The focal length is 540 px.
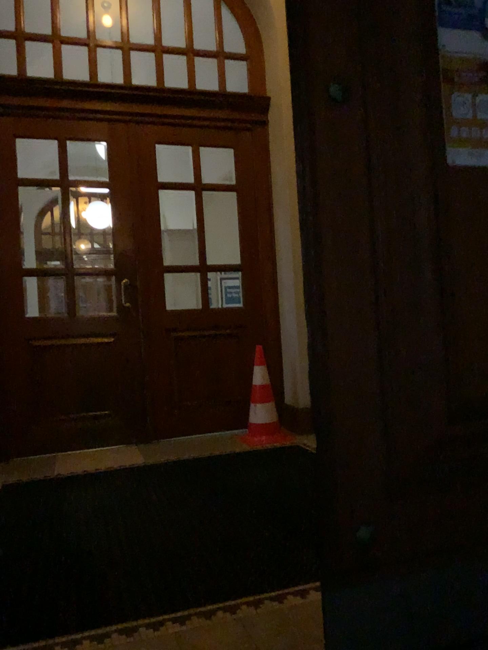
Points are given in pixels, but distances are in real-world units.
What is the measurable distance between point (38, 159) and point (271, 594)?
3.68m

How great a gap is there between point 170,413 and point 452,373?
10.9ft

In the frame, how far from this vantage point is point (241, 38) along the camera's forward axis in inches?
184

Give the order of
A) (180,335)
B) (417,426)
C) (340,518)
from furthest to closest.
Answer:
(180,335) → (417,426) → (340,518)

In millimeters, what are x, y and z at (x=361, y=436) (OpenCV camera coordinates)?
(290, 292, 1323)

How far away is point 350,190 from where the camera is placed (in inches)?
52.8

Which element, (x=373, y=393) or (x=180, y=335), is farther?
(x=180, y=335)

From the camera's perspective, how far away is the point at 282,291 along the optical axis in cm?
461

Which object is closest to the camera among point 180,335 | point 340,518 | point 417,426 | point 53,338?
point 340,518

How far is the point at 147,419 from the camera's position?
438cm

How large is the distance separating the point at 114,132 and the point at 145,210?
68 cm

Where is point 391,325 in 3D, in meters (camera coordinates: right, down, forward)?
(0.37, 0.02, 1.36)

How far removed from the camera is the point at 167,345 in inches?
176

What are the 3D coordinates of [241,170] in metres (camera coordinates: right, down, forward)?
(-0.01, -1.31, 4.77)

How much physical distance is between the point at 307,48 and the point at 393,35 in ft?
0.83

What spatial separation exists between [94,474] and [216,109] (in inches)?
122

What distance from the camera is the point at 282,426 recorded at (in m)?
4.61

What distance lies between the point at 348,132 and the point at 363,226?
0.24 metres

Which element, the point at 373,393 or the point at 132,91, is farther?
the point at 132,91

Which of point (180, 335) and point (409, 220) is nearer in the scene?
point (409, 220)

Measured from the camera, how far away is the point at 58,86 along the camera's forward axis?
4.23 m

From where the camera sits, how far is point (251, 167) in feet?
15.5

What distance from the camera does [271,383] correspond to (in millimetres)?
4742
